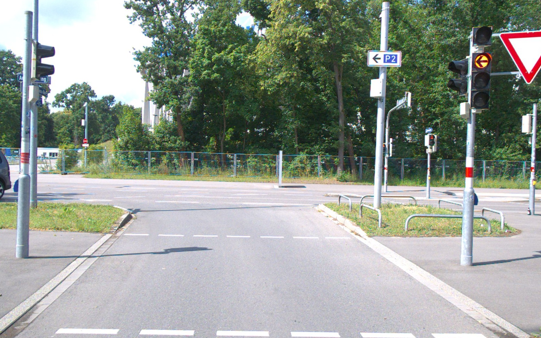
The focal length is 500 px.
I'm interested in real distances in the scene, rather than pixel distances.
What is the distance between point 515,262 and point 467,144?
38023mm

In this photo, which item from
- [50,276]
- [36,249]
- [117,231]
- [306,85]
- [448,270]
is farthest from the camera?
[306,85]

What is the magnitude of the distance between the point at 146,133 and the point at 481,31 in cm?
3963

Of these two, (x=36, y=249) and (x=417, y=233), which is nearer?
(x=36, y=249)

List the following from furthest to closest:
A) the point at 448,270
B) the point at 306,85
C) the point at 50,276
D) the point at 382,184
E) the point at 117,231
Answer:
the point at 306,85, the point at 382,184, the point at 117,231, the point at 448,270, the point at 50,276

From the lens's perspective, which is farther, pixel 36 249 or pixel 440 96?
pixel 440 96

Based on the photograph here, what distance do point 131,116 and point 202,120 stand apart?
6.32 m

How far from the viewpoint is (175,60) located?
43.0 metres

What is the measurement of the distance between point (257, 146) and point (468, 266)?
38.4 m

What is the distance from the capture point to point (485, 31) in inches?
290

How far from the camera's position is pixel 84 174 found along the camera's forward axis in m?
41.8

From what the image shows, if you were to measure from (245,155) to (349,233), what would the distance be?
33583 mm

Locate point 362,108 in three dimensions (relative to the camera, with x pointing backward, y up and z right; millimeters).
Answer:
(-44208, 5133, 8126)

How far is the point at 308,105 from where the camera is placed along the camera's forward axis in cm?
4410

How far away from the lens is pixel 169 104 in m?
41.0

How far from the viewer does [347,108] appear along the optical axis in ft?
141

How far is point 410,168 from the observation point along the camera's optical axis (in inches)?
1885

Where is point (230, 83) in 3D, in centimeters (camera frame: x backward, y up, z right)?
(-4288, 703, -342)

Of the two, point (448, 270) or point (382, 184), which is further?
point (382, 184)

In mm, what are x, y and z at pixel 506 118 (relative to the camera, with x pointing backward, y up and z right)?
(-45376, 4365, 21470)

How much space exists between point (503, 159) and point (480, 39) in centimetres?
3950

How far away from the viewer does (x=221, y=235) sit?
10410 millimetres

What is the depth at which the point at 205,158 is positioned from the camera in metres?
44.0
